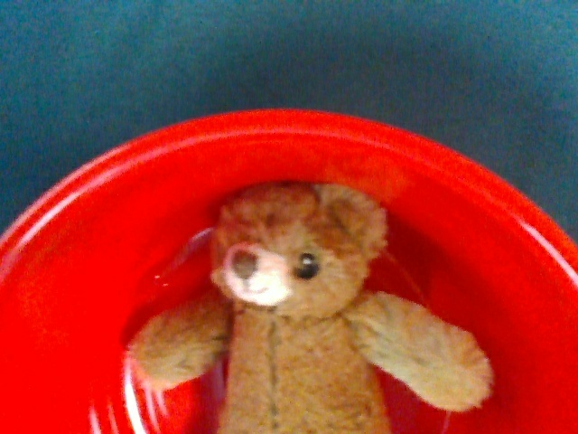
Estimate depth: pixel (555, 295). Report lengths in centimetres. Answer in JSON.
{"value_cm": 14.1}

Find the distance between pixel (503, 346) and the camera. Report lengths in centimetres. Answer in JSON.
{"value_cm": 19.0}

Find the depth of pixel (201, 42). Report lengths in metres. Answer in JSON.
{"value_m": 0.228}

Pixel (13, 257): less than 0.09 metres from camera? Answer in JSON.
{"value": false}

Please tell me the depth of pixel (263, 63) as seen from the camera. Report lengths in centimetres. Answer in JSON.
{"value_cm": 22.7}

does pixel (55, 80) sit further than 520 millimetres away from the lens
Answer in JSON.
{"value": false}

